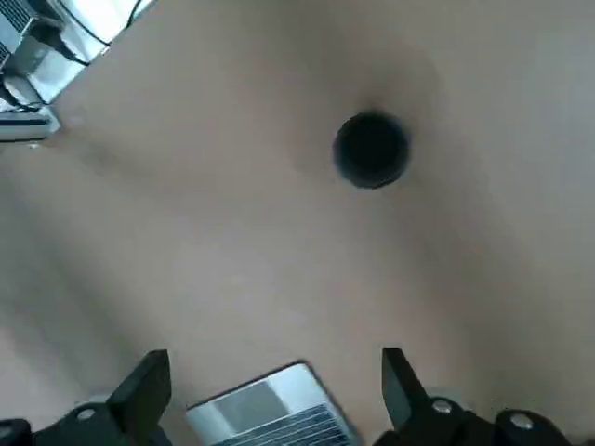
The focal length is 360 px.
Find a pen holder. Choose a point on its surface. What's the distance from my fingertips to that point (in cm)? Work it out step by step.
Where the fingertips would meet: pixel (278, 350), depth ≈ 15.6 cm
Pen holder: pixel (372, 150), depth ≈ 49.7 cm
Forward = object depth - fingertip depth = 49.7 - 15.6 = 34.1 cm
Right of the fingertips ≈ 11.0 cm
Down from the fingertips ≈ -15.8 cm
Total distance = √(forward² + right² + down²) = √(34.1² + 11.0² + (-15.8)²) = 39.2 cm
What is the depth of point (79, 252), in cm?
67.8
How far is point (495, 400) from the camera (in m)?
0.58
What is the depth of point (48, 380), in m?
0.80
